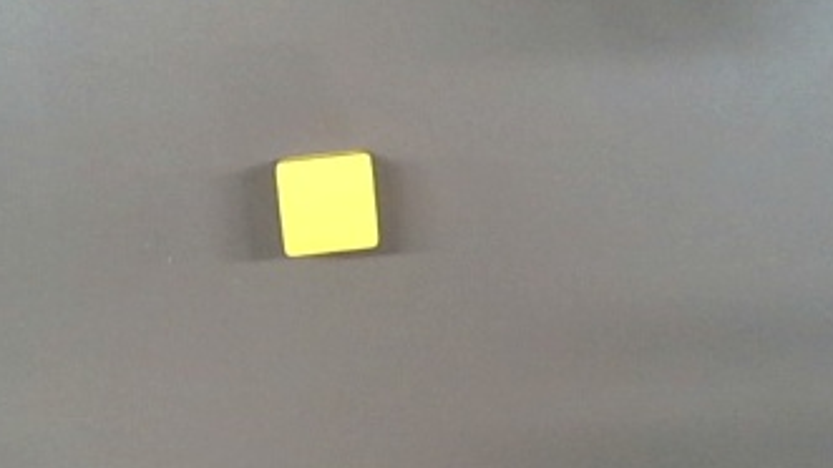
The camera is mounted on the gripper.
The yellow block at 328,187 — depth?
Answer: 504 millimetres
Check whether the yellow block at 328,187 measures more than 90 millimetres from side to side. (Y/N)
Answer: N
